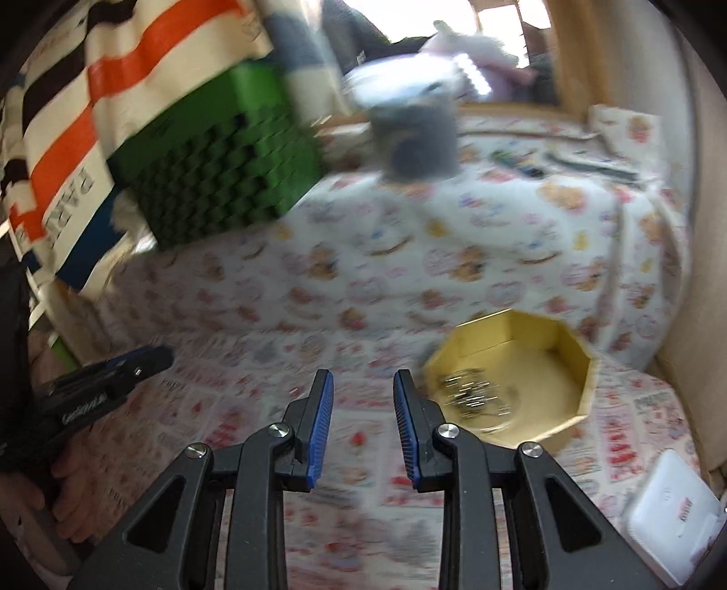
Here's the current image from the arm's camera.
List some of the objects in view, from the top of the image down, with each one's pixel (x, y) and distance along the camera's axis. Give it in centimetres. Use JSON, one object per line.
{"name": "green plastic basket", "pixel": [231, 153], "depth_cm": 17.0}
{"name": "yellow octagonal box", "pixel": [545, 374], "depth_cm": 18.8}
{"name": "silver metal chain", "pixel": [469, 391], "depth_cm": 20.3}

